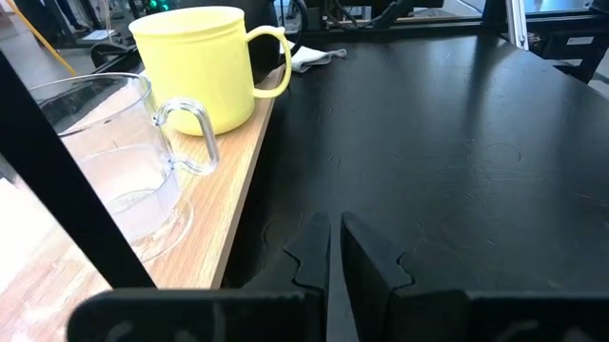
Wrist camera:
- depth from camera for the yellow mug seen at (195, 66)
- about 232 mm
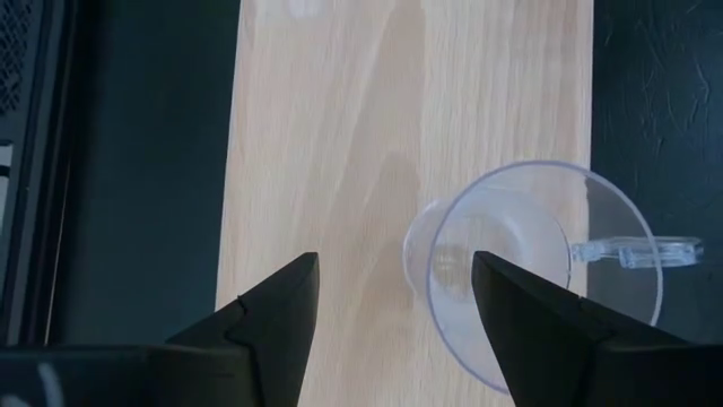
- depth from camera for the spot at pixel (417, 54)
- about 208 mm
